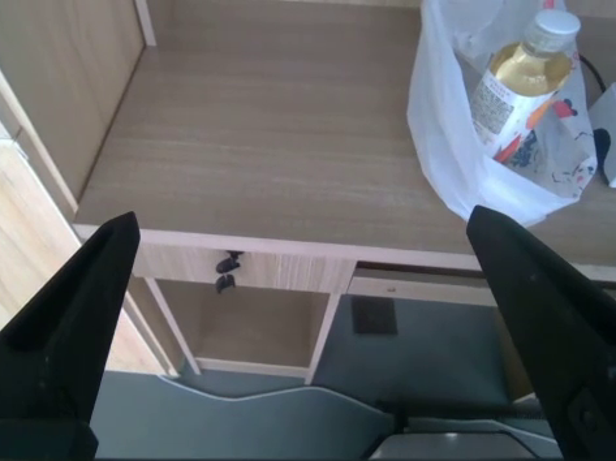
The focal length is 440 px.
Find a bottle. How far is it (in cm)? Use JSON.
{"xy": [529, 69], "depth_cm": 39.8}
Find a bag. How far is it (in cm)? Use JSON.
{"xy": [526, 188], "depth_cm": 38.9}
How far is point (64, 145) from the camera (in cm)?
45.7
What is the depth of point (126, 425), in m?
1.036
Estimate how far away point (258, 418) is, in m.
1.046
